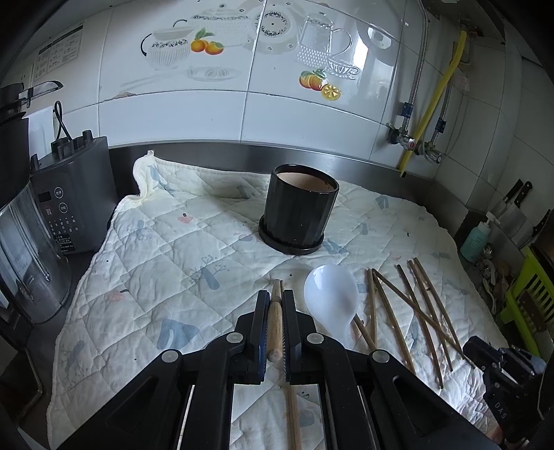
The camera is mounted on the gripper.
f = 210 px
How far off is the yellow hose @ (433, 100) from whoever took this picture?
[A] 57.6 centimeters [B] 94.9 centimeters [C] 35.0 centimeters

[C] 35.0 centimeters

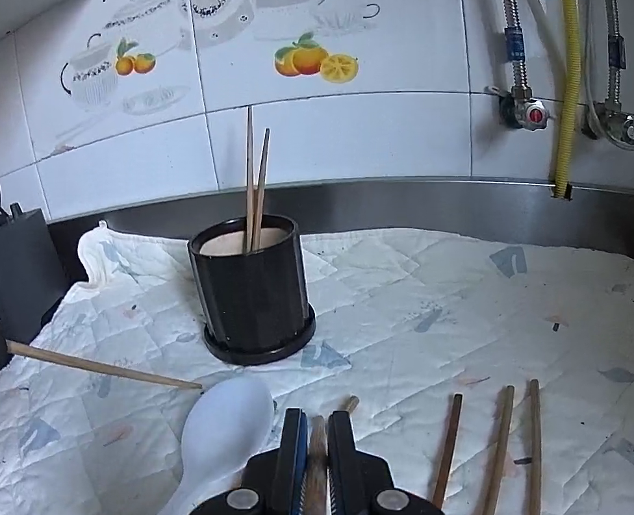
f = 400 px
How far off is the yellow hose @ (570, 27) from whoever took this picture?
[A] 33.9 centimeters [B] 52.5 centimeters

[A] 33.9 centimeters

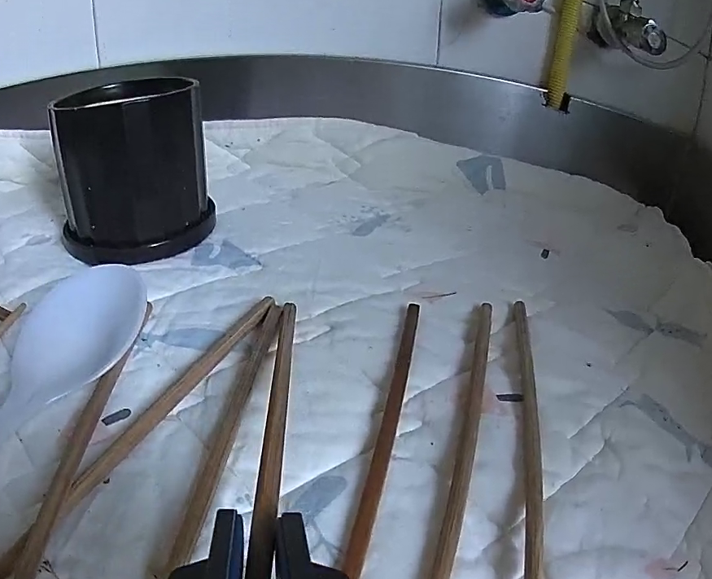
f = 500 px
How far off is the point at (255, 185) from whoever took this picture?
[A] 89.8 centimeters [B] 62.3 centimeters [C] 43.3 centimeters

[C] 43.3 centimeters

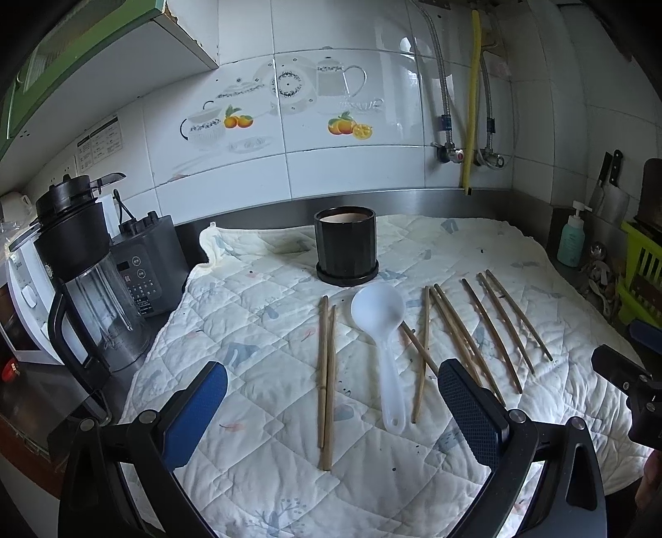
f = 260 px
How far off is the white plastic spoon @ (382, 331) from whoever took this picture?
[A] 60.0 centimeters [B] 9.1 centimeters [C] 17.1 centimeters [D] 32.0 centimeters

[D] 32.0 centimeters

